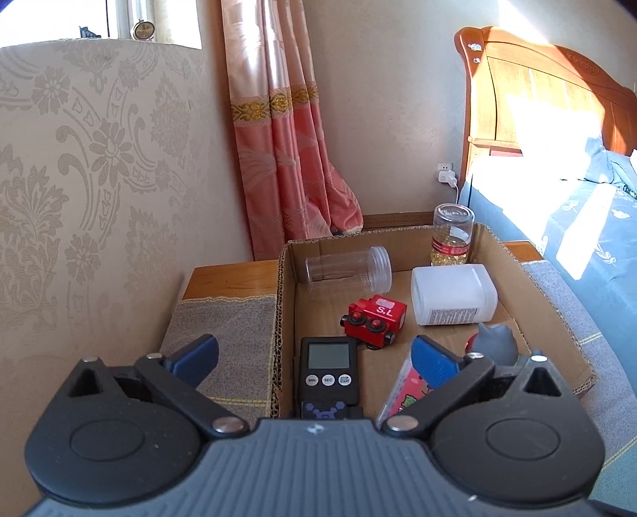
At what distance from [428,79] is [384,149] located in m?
0.406

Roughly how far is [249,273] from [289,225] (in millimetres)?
485

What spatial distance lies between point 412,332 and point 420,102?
48.78 inches

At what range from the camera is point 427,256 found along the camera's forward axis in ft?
1.160

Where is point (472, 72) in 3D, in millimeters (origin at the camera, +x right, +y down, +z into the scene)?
(664, -821, 917)

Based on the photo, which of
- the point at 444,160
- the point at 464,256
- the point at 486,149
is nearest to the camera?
the point at 464,256

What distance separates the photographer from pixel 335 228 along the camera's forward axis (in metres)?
1.159

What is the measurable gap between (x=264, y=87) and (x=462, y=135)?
41.91 inches

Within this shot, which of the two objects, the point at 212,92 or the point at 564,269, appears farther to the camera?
the point at 564,269

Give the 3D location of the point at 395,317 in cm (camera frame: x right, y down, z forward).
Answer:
(7.5, 4.7, 26.7)

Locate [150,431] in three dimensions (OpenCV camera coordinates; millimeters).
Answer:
(-37, 37, 51)

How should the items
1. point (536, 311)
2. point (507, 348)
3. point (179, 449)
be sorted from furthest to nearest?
1. point (536, 311)
2. point (507, 348)
3. point (179, 449)

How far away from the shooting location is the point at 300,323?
0.312 m

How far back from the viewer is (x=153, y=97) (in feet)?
1.062

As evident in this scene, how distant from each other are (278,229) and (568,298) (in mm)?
745

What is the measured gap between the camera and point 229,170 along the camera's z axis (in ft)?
2.321

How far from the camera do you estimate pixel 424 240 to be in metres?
0.341

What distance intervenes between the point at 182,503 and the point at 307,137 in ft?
3.127

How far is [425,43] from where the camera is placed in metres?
0.963

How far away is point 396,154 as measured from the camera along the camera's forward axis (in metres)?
1.289

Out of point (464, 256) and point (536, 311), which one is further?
point (464, 256)

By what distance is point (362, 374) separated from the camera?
0.821ft
